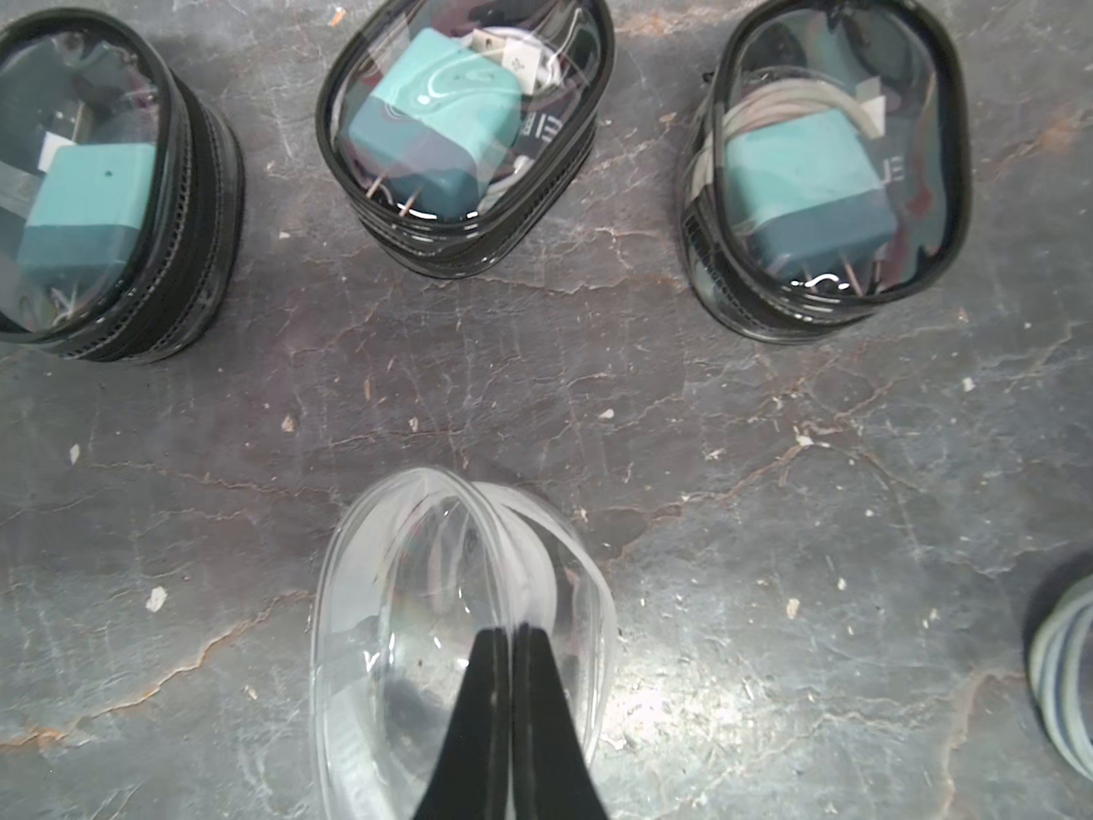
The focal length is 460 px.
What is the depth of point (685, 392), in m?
0.170
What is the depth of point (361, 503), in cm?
16.4
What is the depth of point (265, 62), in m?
0.188
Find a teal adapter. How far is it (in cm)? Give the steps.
Position in the image: (433, 129)
Opposite edges: (394, 198), (476, 53)
Apparent size = √((476 − 394)² + (198 − 53)²) = 167 px
Physical size ≈ 5.4 cm
Depth = focal length × physical size ÷ apparent size = 460 × 5.4 ÷ 167 = 14.9 cm
